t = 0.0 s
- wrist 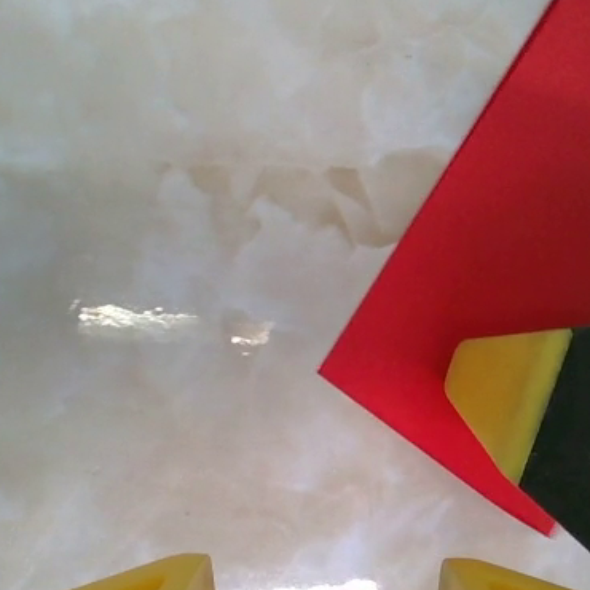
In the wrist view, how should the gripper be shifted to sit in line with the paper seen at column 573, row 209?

Right by 0.079 m, up by 0.027 m.

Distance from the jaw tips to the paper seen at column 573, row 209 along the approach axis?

Around 0.133 m.

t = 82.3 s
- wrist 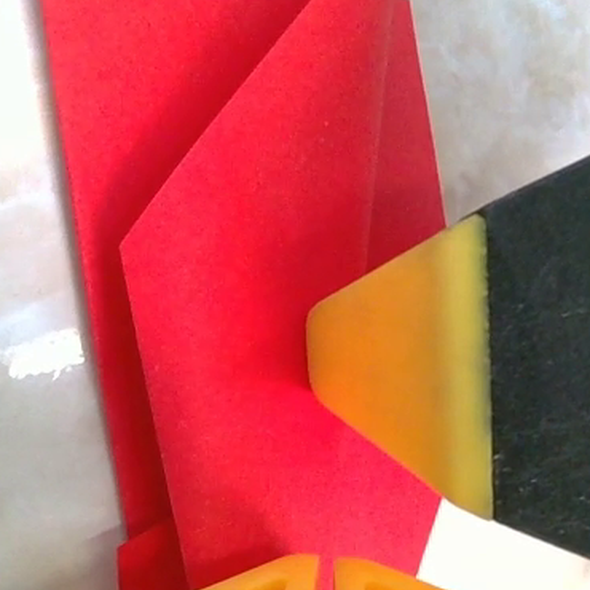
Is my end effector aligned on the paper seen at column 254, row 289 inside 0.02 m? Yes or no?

No.

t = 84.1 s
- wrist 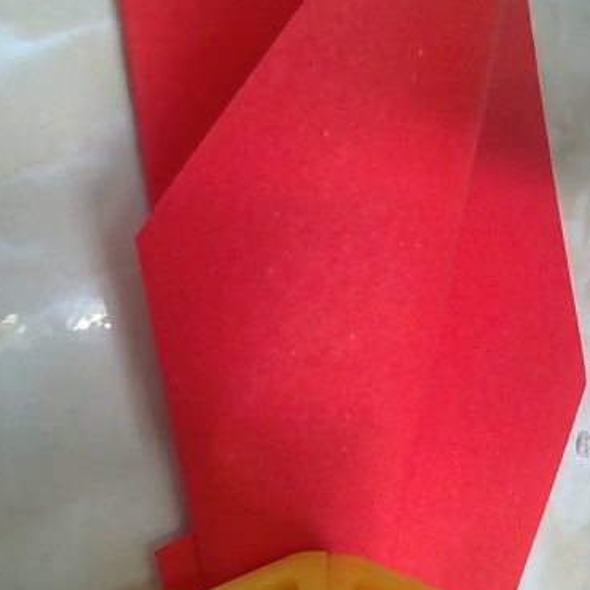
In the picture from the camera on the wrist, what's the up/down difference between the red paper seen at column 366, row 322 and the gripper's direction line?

Up by 0.036 m.

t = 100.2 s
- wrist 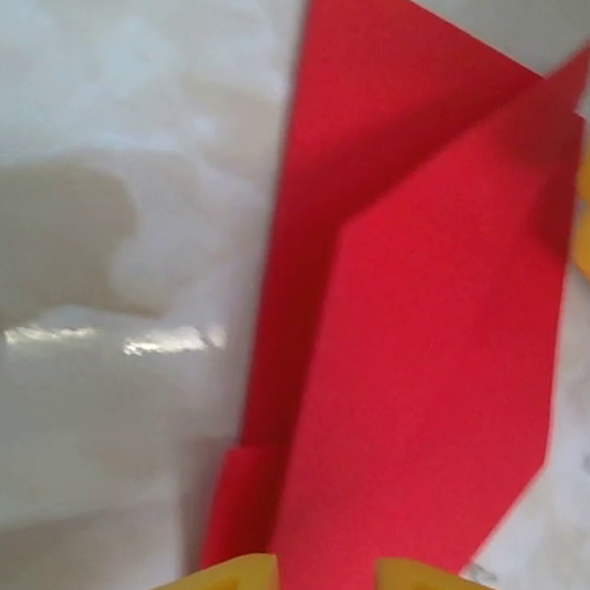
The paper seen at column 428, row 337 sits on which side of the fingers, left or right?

Right.

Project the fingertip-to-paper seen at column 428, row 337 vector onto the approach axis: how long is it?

Around 0.062 m.

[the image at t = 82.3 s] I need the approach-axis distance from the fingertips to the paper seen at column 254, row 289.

Around 0.033 m.

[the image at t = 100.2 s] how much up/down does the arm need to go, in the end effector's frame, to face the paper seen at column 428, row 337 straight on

Up by 0.013 m.

